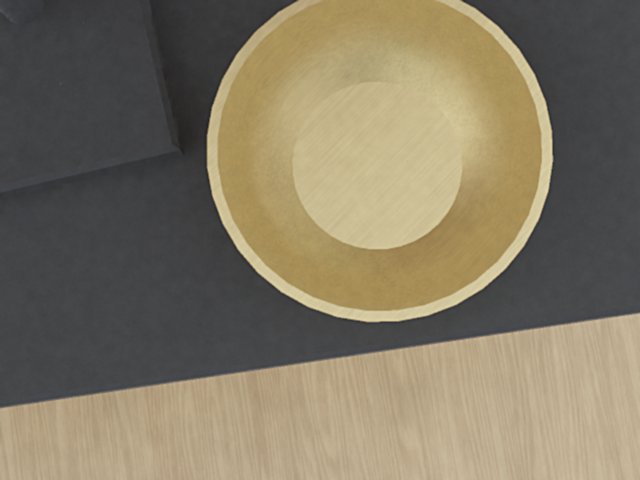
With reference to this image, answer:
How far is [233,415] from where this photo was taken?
44.41 inches

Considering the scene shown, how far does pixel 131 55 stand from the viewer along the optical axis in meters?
0.44

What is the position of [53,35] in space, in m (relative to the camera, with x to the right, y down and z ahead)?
(-0.083, -0.064, 0.443)

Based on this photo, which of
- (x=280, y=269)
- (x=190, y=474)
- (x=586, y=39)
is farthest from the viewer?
(x=190, y=474)

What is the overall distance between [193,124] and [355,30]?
60mm

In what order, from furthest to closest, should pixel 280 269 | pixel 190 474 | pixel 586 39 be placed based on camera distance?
1. pixel 190 474
2. pixel 586 39
3. pixel 280 269

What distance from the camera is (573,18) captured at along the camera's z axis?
45.6cm

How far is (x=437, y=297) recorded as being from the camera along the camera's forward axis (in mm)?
418

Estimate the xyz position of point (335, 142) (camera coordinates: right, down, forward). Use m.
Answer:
(0.005, -0.031, 0.449)

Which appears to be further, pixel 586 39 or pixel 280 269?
pixel 586 39

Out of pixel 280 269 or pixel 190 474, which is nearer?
pixel 280 269

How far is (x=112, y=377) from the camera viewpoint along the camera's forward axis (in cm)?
44.7

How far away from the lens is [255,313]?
0.45 metres

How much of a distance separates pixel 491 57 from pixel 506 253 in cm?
6.1

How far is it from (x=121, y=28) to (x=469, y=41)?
108 mm

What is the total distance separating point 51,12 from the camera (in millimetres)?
444

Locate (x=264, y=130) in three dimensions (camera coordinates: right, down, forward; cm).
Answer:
(-1.7, -3.4, 44.2)

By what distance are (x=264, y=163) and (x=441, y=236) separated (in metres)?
0.06

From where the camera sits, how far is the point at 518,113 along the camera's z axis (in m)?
0.43

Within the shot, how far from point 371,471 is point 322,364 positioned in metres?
0.09

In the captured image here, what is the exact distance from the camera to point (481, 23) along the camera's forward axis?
421 mm

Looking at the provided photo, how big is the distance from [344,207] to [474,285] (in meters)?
0.06

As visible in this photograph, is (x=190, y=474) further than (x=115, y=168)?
Yes
